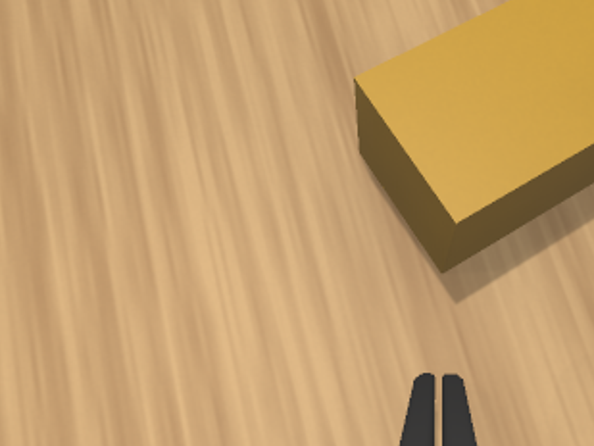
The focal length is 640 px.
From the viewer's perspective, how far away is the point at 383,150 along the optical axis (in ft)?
0.302

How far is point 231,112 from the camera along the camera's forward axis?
4.41 inches

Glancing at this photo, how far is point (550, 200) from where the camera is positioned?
0.094 m

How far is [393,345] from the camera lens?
0.307 ft

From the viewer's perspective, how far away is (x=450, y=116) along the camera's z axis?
0.275 ft

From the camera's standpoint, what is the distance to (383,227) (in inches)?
3.97

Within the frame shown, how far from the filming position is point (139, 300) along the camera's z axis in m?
0.101

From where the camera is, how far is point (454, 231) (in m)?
0.081

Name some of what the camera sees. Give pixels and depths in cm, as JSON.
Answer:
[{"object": "block", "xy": [543, 97], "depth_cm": 8.3}]
